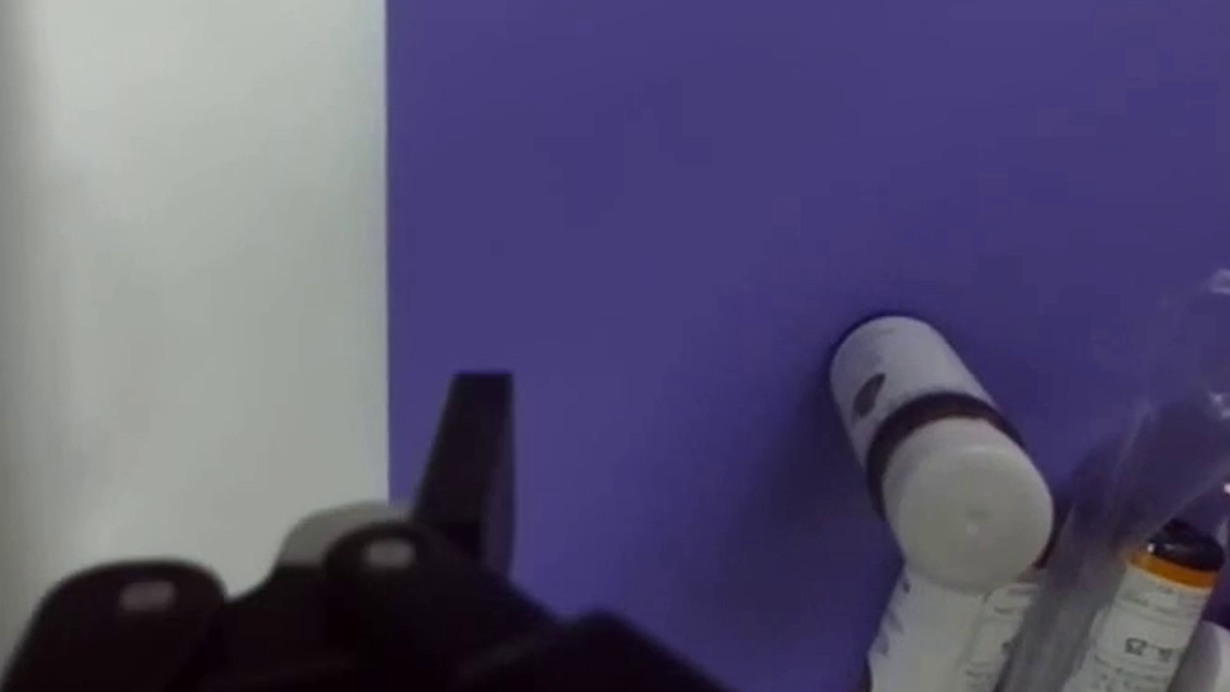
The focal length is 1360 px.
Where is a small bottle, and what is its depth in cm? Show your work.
Position in the image: (947, 467)
Edges: (869, 485), (1006, 419)
Apparent size = √((1006 - 869)² + (485 - 419)²) = 152 px
True size ≈ 2.2 cm
Distance = focal length · true size / apparent size = 1360 · 2.2 / 152 = 19.7 cm
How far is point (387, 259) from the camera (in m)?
0.266
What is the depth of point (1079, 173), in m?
0.258
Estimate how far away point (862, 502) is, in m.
0.273
